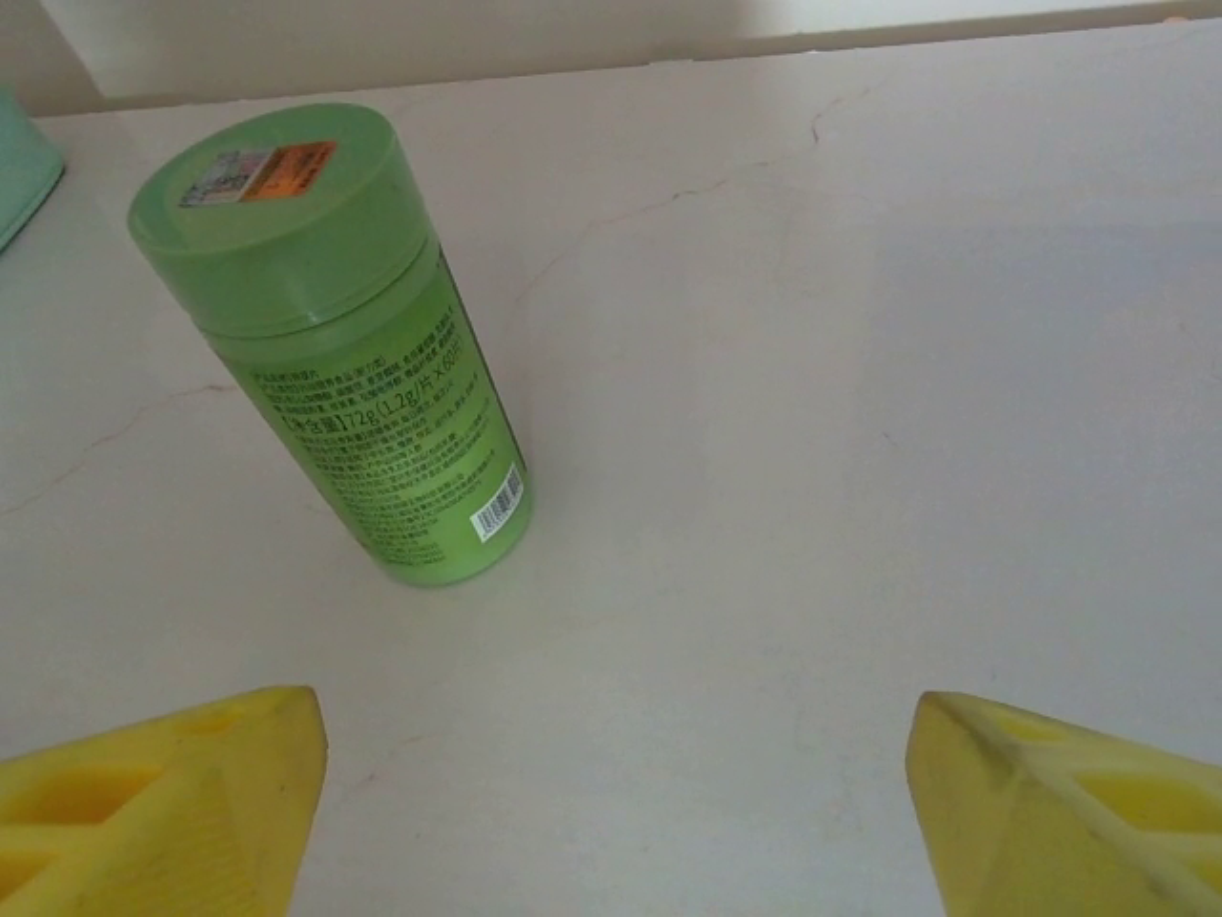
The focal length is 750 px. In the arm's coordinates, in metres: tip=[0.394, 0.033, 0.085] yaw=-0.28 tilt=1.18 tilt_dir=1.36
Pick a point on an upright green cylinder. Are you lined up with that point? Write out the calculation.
Upright green cylinder: pixel (354, 354)
Where the gripper would land, going straight down: (671, 862)
Error right in the picture ~ -0.048 m
Error up in the picture ~ 0.068 m
Picture right, in the arm's axes = (cos(yaw), sin(yaw)) = (cos(-0.28), sin(-0.28)) = (0.961, -0.276)
Picture up, in the arm's axes = (-sin(yaw), cos(yaw)) = (0.276, 0.961)
Move = error right * picture right + error up * picture up = -0.048 * (0.961, -0.276) + 0.068 * (0.276, 0.961) = (-0.027, 0.079) m
Target = tip + move = (0.394, 0.033) + (-0.027, 0.079) = (0.367, 0.112) m
Distance to move = sqrt((-0.027)**2 + 0.079**2) = 0.083 m
Lined up (within 0.02 m)? 0.083 >= 0.02, so no
